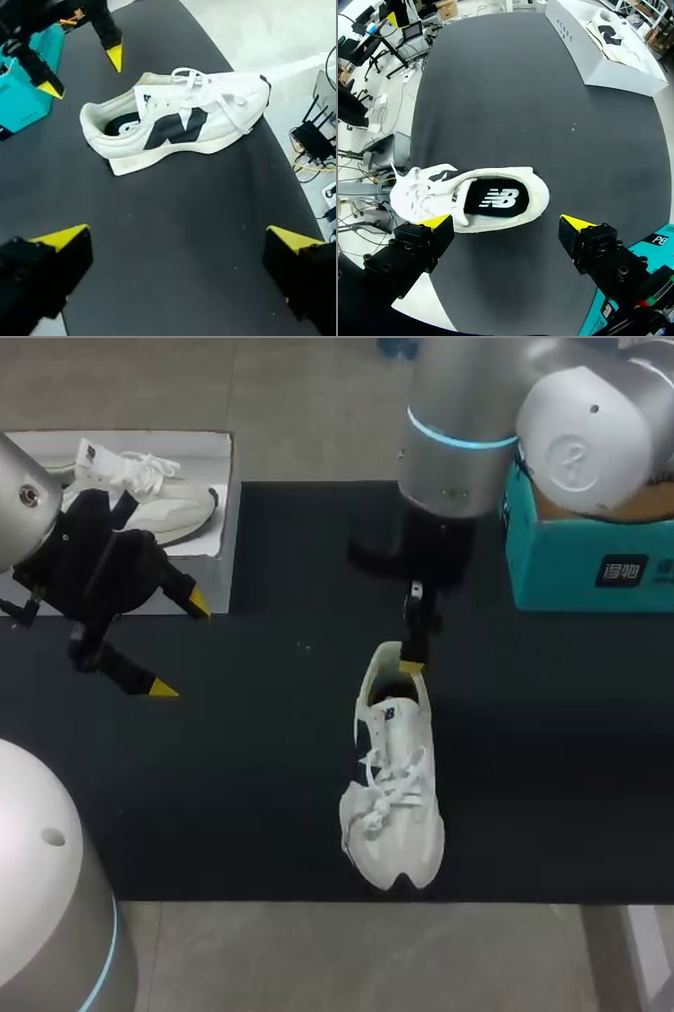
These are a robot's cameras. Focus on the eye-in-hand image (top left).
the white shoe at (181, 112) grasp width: 12 cm
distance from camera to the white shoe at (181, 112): 32 cm
